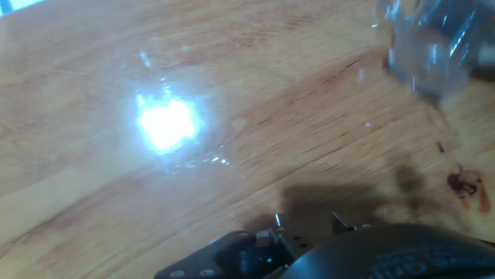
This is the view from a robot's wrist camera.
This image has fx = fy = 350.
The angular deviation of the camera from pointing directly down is 4°.
